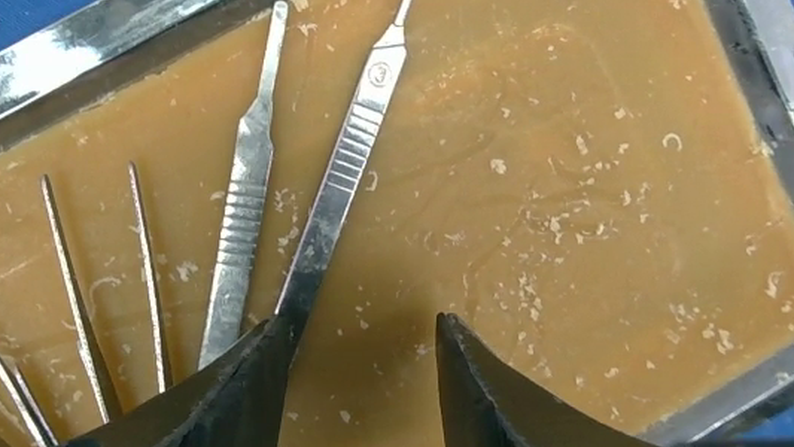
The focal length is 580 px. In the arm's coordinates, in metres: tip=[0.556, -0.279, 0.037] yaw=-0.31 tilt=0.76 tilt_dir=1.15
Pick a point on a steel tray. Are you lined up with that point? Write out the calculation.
Steel tray: pixel (131, 12)
Where the gripper would land, going straight down: (360, 311)
Error right in the image ≈ -0.054 m
Error up in the image ≈ 0.074 m
Image right, in the arm's axes = (cos(yaw), sin(yaw)) = (cos(-0.31), sin(-0.31)) = (0.952, -0.305)
Image up, in the arm's axes = (-sin(yaw), cos(yaw)) = (0.305, 0.952)
Move = error right · image right + error up · image up = -0.054 · (0.952, -0.305) + 0.074 · (0.305, 0.952) = (-0.029, 0.087) m
Target = tip + move = (0.556, -0.279) + (-0.029, 0.087) = (0.527, -0.192) m
Distance to move = √((-0.029)² + 0.087²) = 0.092 m
Lined up (within 0.02 m)? 0.092 ≥ 0.02, so no
